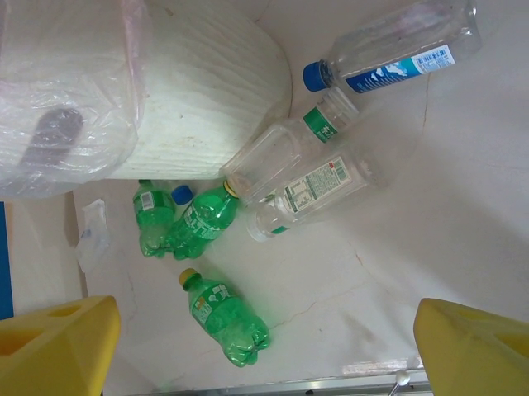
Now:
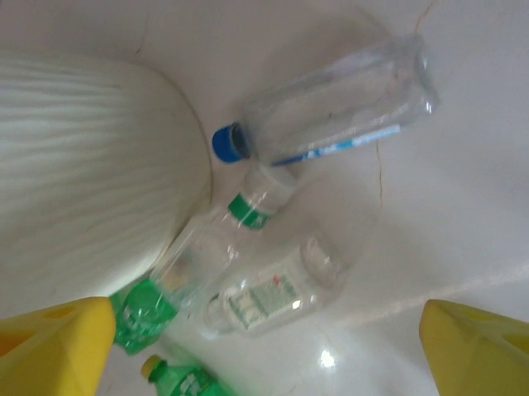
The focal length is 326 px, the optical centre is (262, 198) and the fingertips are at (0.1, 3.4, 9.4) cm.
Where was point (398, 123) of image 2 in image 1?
[448, 44]
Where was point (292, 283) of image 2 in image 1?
[343, 168]
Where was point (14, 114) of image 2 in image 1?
out of view
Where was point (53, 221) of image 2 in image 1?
[200, 65]
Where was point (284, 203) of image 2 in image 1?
[347, 126]
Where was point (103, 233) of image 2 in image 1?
[219, 96]
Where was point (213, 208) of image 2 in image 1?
[291, 120]
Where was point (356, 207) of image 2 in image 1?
[403, 133]
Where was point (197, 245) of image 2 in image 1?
[273, 142]
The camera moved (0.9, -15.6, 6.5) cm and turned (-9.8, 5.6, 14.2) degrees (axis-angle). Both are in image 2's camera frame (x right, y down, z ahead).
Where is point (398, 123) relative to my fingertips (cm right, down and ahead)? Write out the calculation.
Same point in image 1: (448, 44)
Lens distortion: small
Without the rotation = (448, 44) rotated by (9.8, -5.6, -14.2) degrees = (374, -63)
Disparity in y = -63 − 123 = -186 px
Pixels from centre = -63 − 198 = -261 px
Depth = (focal length × move down − pixels from centre × move ahead) / disparity = (326 × (-15.6) − (-261) × 6.5) / (-186) = (-5085.6 − (-1696.5)) / (-186) = -3389.1 / (-186) = 18.2 cm
Right of the camera = (x − centre x) × depth / focal length = (398 − 262) × 18.2 / 326 = 7.6 cm
Down from the camera = (y − centre y) × depth / focal length = (123 − 198) × 18.2 / 326 = -4.2 cm
From the fingertips = (right, down, depth) − fingertips = (7.6, -4.2, 18.2) − (0.1, 3.4, 9.4) = (7.5, -7.6, 8.8) cm
Between the fingers? no
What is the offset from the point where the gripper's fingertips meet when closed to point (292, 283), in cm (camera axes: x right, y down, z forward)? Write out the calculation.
Same point in image 1: (343, 168)
Lens distortion: small
Without the rotation = (343, 168) rotated by (9.8, -5.6, -14.2) degrees = (295, 96)
Disparity in y = 96 − 283 = -187 px
Pixels from centre = 96 − 198 = -102 px
Depth = (focal length × move down − pixels from centre × move ahead) / disparity = (326 × (-15.6) − (-102) × 6.5) / (-187) = (-5085.6 − (-663)) / (-187) = -4422.6 / (-187) = 23.7 cm
Right of the camera = (x − centre x) × depth / focal length = (292 − 262) × 23.7 / 326 = 2.2 cm
Down from the camera = (y − centre y) × depth / focal length = (283 − 198) × 23.7 / 326 = 6.2 cm
From the fingertips = (right, down, depth) − fingertips = (2.2, 6.2, 23.7) − (0.1, 3.4, 9.4) = (2.1, 2.8, 14.3) cm
Between the fingers? no
